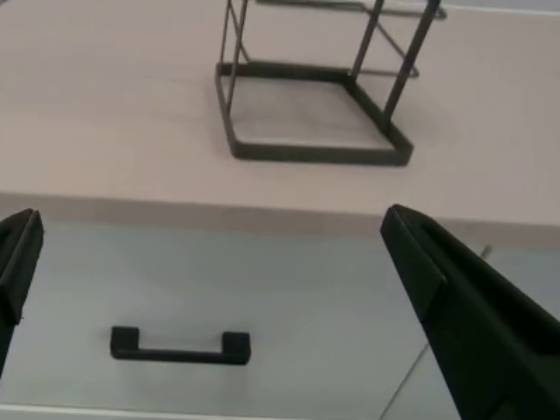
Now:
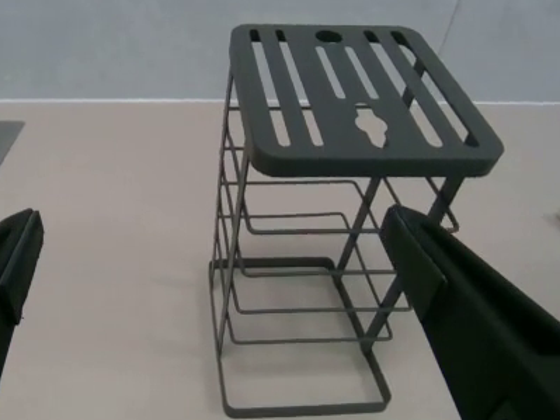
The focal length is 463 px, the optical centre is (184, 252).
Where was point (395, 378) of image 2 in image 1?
[415, 144]
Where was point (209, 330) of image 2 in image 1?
[215, 108]
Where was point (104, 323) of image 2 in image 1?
[101, 96]
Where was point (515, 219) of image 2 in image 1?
[529, 74]
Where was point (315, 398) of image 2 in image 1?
[330, 150]
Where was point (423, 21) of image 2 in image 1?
out of view
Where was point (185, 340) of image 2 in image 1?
[189, 111]
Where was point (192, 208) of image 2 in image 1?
[197, 45]
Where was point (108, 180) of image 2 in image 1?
[109, 25]
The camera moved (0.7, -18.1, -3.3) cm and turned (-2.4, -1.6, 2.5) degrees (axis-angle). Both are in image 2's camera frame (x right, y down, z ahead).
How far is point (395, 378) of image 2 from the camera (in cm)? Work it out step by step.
Match in image 1: (415, 144)
Lens distortion: small
Corrected for the turn = (415, 144) rotated by (2.4, 1.6, -2.5) degrees = (429, 111)
Parallax in y = 111 - 378 = -267 px
Pixels from centre = 111 - 252 = -141 px
Depth = (focal length * move down - pixels from centre * move ahead) / parallax = (463 * (-18.1) - (-141) * (-3.3)) / (-267) = (-8380.3 - 465.3) / (-267) = -8845.6 / (-267) = 33.1 cm
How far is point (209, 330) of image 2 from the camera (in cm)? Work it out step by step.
Match in image 1: (215, 108)
Lens distortion: small
Corrected for the turn = (215, 108) rotated by (2.4, 1.6, -2.5) degrees = (222, 85)
Parallax in y = 85 - 330 = -245 px
Pixels from centre = 85 - 252 = -167 px
Depth = (focal length * move down - pixels from centre * move ahead) / parallax = (463 * (-18.1) - (-167) * (-3.3)) / (-245) = (-8380.3 - 551.1) / (-245) = -8931.4 / (-245) = 36.5 cm
